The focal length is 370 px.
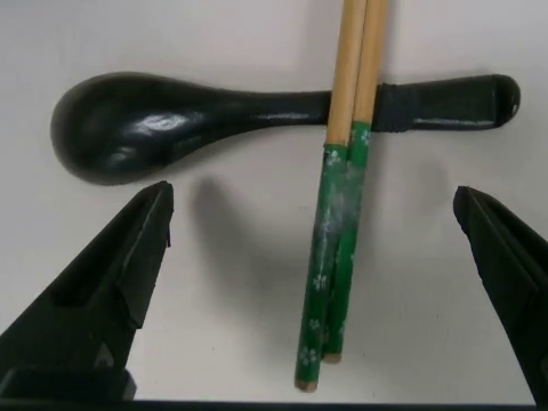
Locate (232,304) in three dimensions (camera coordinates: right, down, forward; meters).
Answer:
(-0.019, 0.045, 0.169)

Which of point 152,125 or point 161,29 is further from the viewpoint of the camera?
point 161,29

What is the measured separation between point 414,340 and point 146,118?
0.149m

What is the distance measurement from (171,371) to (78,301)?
0.339 ft

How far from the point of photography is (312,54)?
172 millimetres

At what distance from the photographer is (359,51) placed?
141 millimetres

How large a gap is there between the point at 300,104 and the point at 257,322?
0.317 feet

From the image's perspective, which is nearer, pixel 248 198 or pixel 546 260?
pixel 546 260

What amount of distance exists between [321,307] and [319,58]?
0.365ft

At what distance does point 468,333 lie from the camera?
0.167m

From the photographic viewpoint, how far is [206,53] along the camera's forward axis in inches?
6.83

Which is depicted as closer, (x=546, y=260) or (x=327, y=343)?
(x=546, y=260)

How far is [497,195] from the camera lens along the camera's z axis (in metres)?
0.169

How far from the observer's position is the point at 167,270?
170mm

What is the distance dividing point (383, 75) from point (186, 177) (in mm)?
102

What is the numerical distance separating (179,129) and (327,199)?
0.205 ft

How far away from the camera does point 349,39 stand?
141 mm

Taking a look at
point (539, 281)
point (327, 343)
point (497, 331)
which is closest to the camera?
point (539, 281)

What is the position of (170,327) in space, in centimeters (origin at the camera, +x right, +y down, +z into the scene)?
(-4.6, 5.5, 16.9)

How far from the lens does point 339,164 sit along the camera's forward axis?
0.138 meters

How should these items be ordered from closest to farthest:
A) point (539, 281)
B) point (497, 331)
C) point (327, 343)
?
1. point (539, 281)
2. point (327, 343)
3. point (497, 331)

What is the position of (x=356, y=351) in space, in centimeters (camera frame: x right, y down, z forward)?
(3.7, 6.6, 16.7)

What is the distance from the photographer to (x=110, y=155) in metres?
0.145
